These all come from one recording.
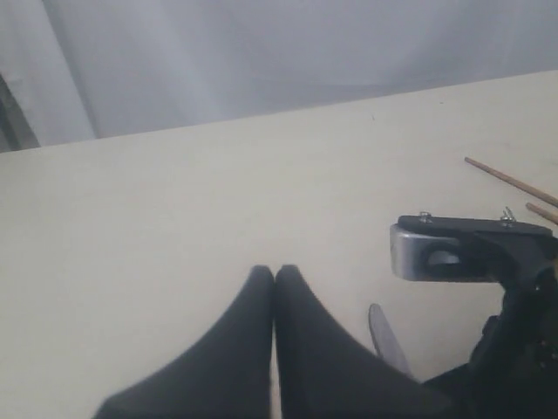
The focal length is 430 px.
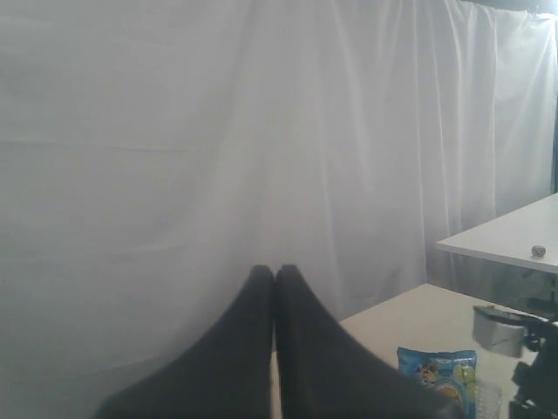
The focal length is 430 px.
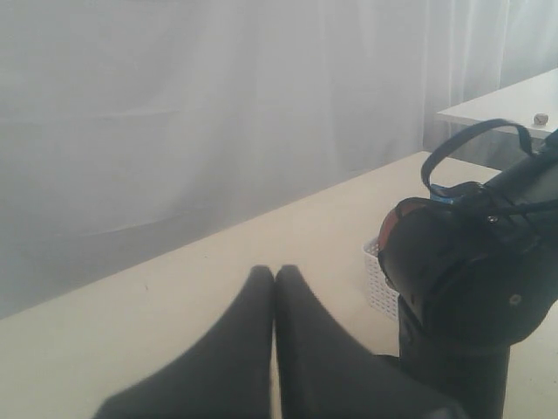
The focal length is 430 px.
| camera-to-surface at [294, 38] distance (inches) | 41.9 |
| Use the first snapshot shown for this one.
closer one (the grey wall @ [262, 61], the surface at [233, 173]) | surface at [233, 173] |
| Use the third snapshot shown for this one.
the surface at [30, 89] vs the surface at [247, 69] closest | surface at [30, 89] |
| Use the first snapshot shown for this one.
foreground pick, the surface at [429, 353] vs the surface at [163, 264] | surface at [429, 353] |
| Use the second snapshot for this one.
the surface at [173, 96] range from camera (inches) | 37.1 |
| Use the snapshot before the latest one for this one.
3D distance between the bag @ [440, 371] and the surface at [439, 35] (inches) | 48.9 |
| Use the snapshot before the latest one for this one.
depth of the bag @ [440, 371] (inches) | 21.3 |
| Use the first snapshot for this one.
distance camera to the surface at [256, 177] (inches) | 18.9 |
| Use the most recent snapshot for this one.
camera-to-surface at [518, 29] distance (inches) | 66.8 |
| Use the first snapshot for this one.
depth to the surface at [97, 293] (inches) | 13.9 |
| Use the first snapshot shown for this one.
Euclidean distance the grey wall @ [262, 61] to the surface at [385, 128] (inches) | 14.2 |
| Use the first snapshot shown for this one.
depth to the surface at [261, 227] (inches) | 16.0 |
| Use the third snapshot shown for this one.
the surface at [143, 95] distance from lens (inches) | 36.4 |
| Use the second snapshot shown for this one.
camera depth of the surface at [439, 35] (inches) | 57.8 |
